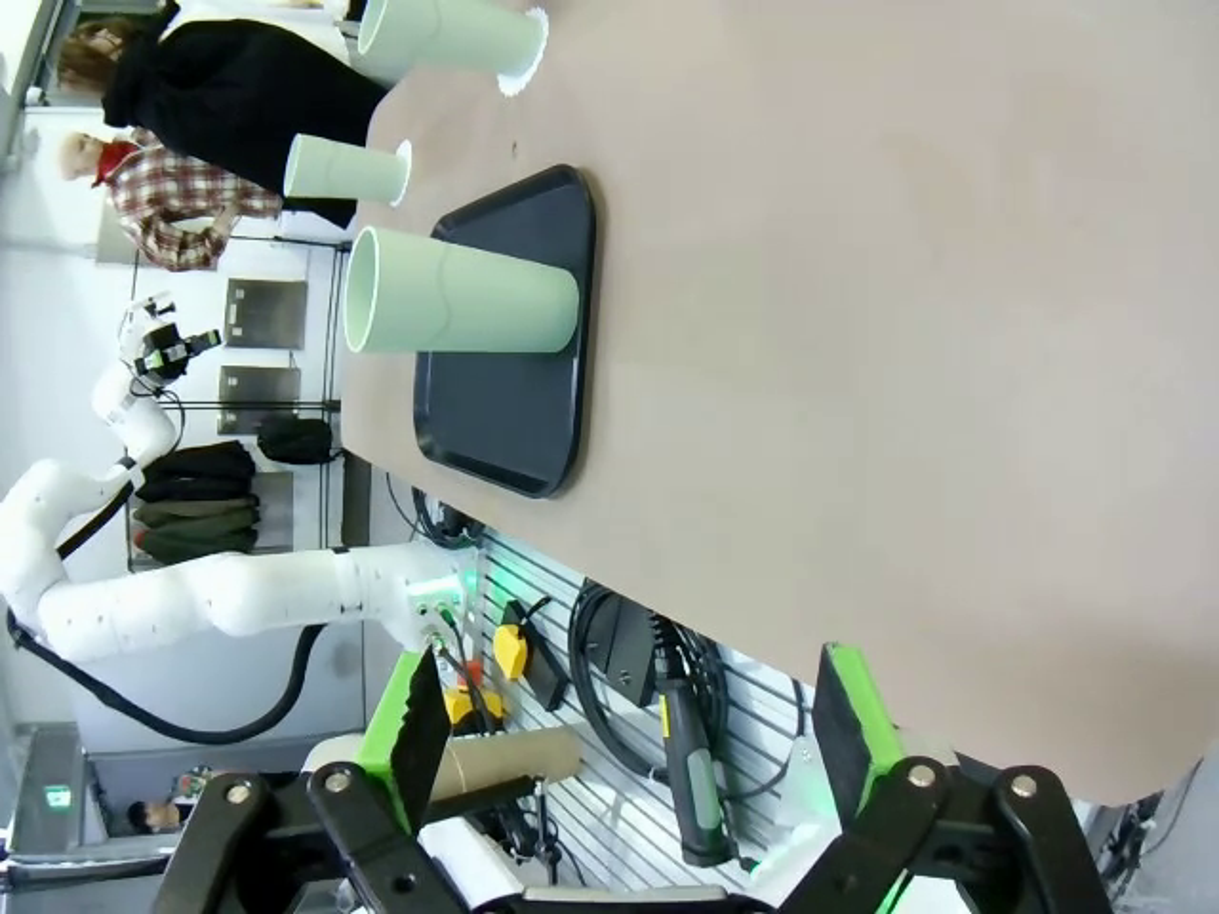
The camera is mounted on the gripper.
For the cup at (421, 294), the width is 73 millimeters.
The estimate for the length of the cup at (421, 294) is 173 millimeters.
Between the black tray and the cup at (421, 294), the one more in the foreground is the cup.
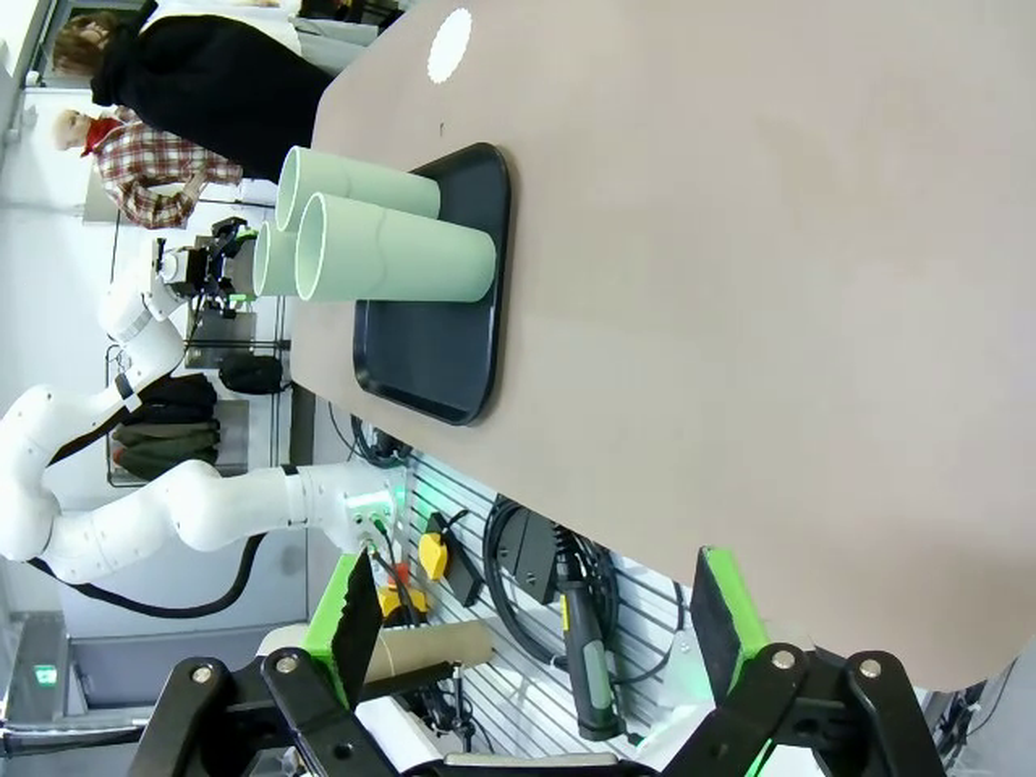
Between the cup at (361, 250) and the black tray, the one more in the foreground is the cup.
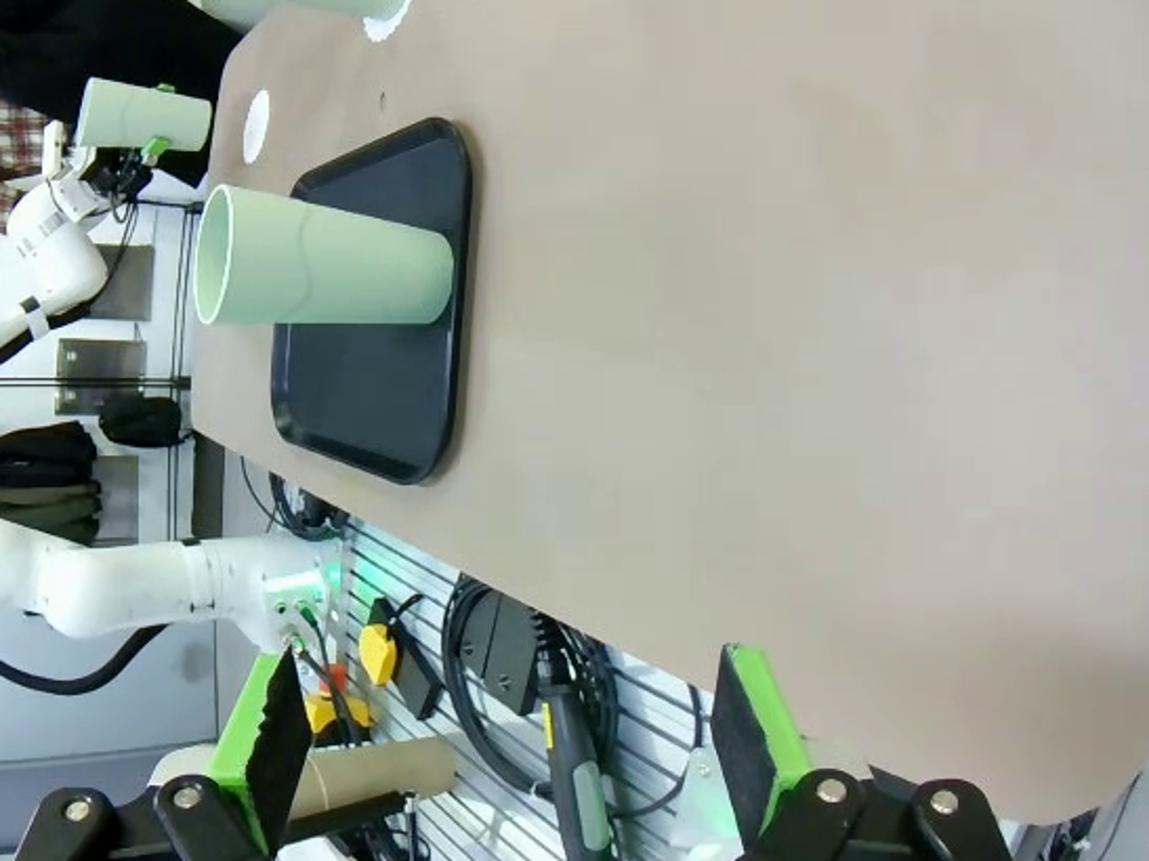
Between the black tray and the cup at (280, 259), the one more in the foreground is the cup.
